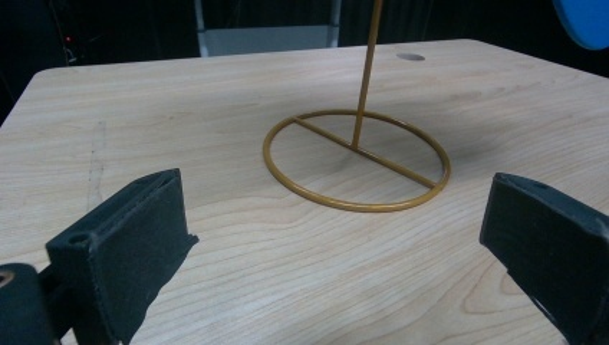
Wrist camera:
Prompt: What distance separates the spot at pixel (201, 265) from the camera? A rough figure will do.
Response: 17 cm

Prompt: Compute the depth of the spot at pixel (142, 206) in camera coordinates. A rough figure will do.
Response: 7 cm

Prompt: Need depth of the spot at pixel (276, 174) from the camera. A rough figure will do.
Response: 24 cm

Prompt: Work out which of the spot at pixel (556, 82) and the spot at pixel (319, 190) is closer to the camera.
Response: The spot at pixel (319, 190)

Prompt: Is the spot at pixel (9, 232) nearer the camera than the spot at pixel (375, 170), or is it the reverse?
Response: The spot at pixel (9, 232)

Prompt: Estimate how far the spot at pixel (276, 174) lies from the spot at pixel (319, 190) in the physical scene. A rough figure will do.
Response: 4 cm

